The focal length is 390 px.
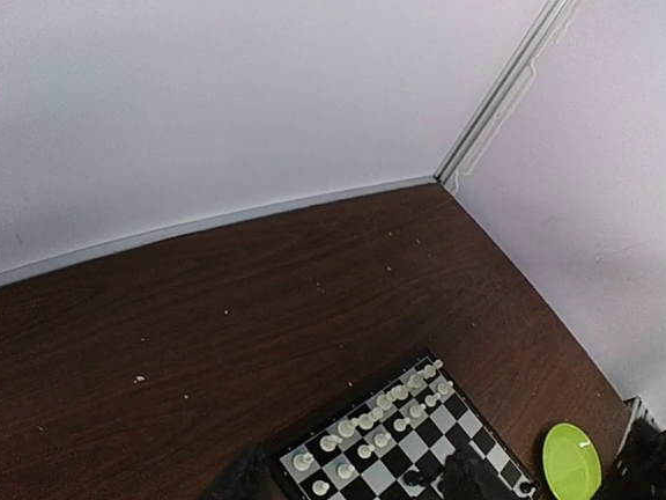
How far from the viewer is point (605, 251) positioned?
2.223 ft

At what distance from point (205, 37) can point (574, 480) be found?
30.91 inches

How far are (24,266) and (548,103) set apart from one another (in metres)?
0.968

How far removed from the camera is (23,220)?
0.361m

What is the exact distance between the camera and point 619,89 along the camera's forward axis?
0.579 meters

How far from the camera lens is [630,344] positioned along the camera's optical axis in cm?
66.0

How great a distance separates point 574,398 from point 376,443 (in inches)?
17.14

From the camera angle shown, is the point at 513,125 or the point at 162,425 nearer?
the point at 162,425

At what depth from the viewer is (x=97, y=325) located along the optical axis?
1.286 feet

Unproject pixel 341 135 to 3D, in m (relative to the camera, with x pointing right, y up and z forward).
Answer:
(0.013, 0.186, 0.620)

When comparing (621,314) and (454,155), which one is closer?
(621,314)

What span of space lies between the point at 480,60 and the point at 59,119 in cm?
70.5

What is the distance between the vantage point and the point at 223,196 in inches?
22.11

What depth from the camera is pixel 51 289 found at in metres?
0.393

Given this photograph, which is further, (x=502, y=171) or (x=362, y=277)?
(x=502, y=171)

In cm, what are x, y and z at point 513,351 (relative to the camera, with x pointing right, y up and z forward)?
(31.3, -17.5, 61.1)

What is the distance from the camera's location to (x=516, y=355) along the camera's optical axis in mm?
604

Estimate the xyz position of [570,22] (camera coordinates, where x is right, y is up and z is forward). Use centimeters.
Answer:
(48.5, 48.0, 61.2)

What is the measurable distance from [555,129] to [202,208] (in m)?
0.708

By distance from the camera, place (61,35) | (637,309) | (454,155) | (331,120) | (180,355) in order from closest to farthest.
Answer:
(61,35), (180,355), (331,120), (637,309), (454,155)

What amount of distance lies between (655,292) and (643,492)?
2.002 ft

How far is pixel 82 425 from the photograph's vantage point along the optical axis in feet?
1.034

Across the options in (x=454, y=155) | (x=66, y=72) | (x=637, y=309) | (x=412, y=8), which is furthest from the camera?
(x=454, y=155)
